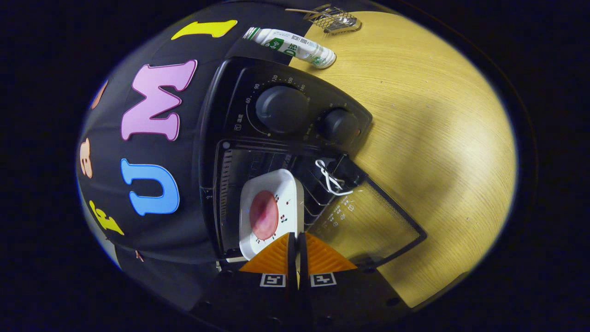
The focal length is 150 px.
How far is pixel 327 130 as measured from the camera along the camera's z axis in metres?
0.133

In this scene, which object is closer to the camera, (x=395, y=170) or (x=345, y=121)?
(x=345, y=121)

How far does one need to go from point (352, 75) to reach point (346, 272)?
30.2cm

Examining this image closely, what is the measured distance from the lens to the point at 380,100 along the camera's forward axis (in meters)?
0.171

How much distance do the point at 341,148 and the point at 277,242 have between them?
0.134 metres

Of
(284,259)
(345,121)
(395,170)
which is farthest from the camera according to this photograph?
(395,170)

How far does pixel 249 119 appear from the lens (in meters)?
0.096

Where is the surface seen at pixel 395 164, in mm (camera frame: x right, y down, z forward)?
(121, -10, 163)

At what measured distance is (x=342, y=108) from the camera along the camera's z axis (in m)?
0.134

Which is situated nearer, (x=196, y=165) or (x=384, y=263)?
(x=384, y=263)

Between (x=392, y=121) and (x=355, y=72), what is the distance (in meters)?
0.129

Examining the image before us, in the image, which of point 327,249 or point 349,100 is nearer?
point 327,249

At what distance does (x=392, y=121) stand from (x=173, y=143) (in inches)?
26.64

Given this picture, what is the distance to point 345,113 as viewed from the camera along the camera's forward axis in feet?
0.414

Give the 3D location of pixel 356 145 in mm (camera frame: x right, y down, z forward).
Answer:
(73, -40, 182)

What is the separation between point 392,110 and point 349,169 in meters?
0.113

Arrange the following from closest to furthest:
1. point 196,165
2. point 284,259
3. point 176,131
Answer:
point 284,259, point 176,131, point 196,165

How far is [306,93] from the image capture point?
0.106 meters

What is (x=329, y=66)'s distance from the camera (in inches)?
9.53

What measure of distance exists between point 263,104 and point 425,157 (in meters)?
0.178

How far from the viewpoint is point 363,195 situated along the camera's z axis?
199mm

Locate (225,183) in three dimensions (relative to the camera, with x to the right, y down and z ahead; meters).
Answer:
(-0.065, 0.011, 0.122)

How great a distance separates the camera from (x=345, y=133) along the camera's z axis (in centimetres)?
13.7
